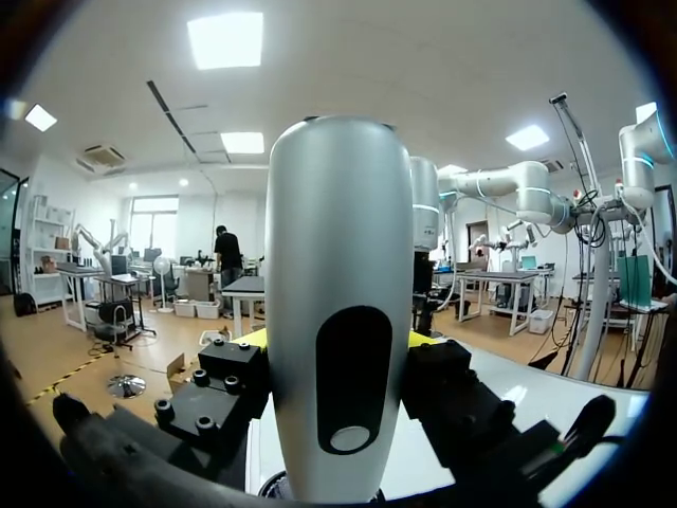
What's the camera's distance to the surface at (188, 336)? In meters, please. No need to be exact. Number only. 2.1
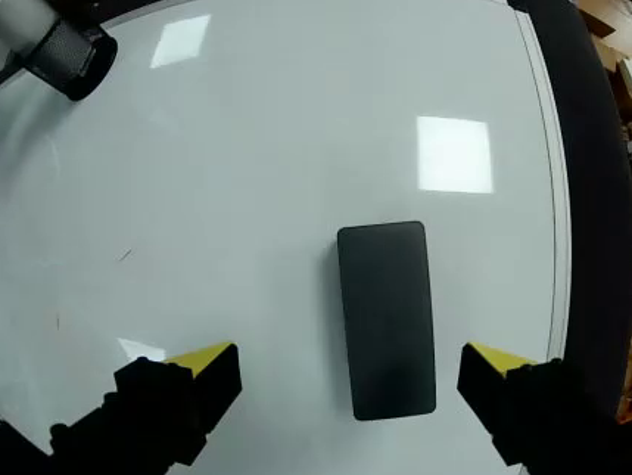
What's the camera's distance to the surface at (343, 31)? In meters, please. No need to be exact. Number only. 0.2
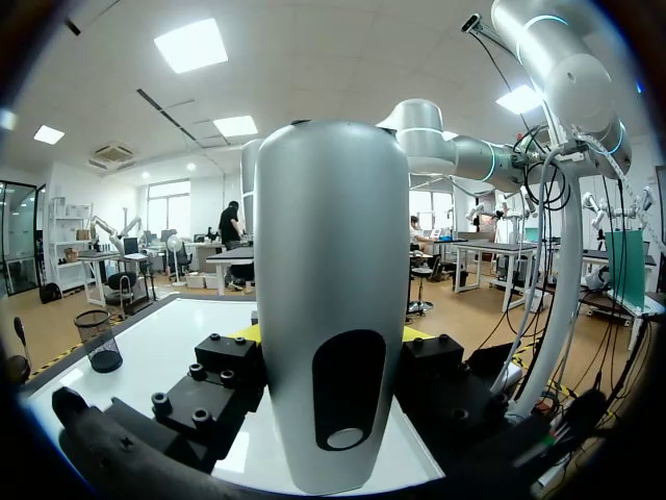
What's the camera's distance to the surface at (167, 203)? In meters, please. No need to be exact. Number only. 4.7
